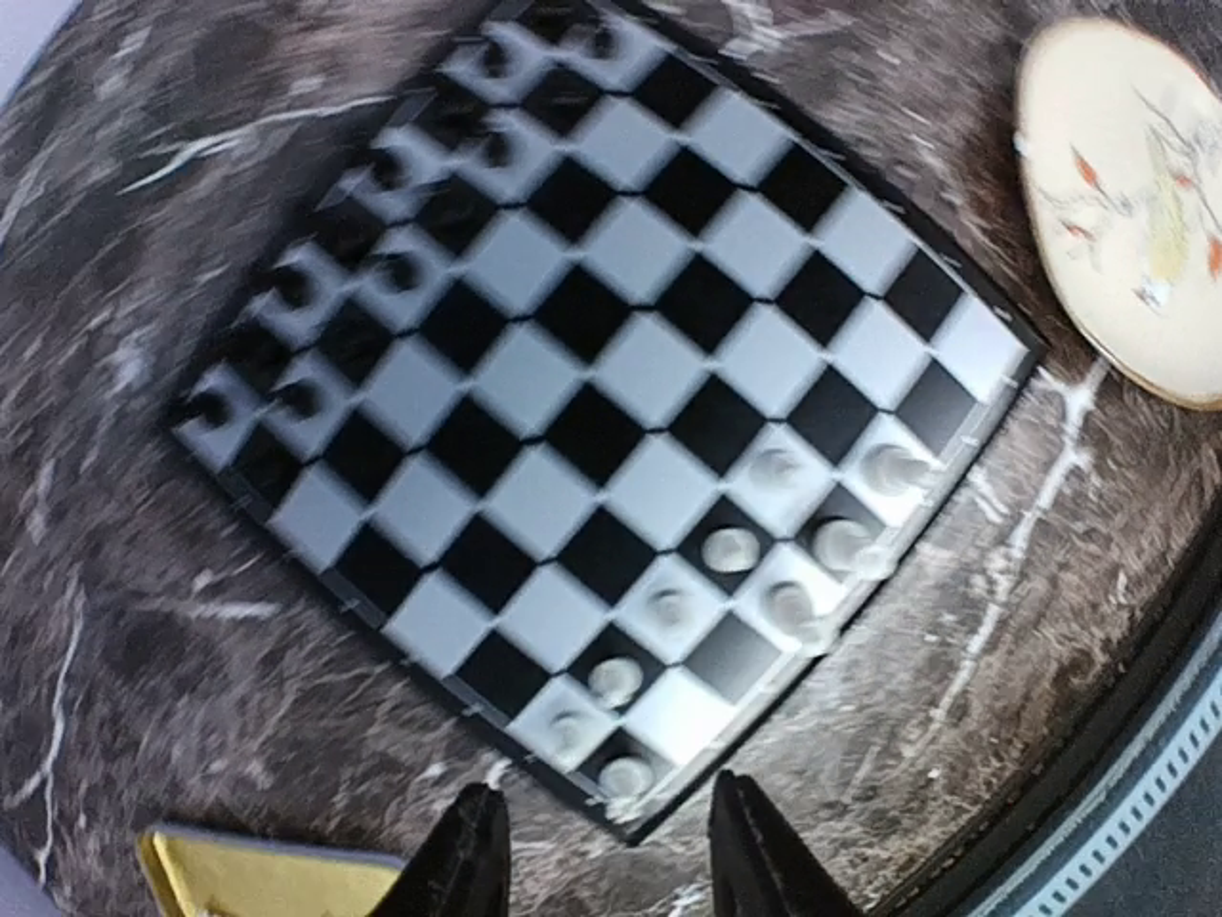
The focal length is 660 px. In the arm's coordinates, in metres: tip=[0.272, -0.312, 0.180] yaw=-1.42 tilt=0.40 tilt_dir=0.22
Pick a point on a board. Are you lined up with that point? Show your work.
Board: at (604, 386)
Where the gripper would land: (618, 596)
Gap right in the picture ~ -0.004 m
Gap up in the picture ~ 0.078 m
Picture right, in the arm's axes = (cos(yaw), sin(yaw)) = (cos(-1.42), sin(-1.42)) = (0.150, -0.989)
Picture up, in the arm's axes = (-sin(yaw), cos(yaw)) = (0.989, 0.150)
Move = gap right * picture right + gap up * picture up = -0.004 * (0.150, -0.989) + 0.078 * (0.989, 0.150) = (0.077, 0.016) m
Target = tip + move = (0.272, -0.312) + (0.077, 0.016) = (0.349, -0.296) m
Length of the move = sqrt(0.077**2 + 0.016**2) = 0.079 m
Lined up (within 0.02 m)? 0.079 >= 0.02, so no
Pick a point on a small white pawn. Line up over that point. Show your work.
Small white pawn: at (892, 469)
Where the gripper would land: (618, 596)
Gap right in the picture ~ 0.105 m
Gap up in the picture ~ 0.046 m
Picture right, in the arm's axes = (cos(yaw), sin(yaw)) = (cos(-1.42), sin(-1.42)) = (0.150, -0.989)
Picture up, in the arm's axes = (-sin(yaw), cos(yaw)) = (0.989, 0.150)
Move = gap right * picture right + gap up * picture up = 0.105 * (0.150, -0.989) + 0.046 * (0.989, 0.150) = (0.061, -0.097) m
Target = tip + move = (0.272, -0.312) + (0.061, -0.097) = (0.333, -0.409) m
Length of the move = sqrt(0.061**2 + (-0.097)**2) = 0.115 m
Lined up before moving (within 0.02 m)? 0.115 >= 0.02, so no
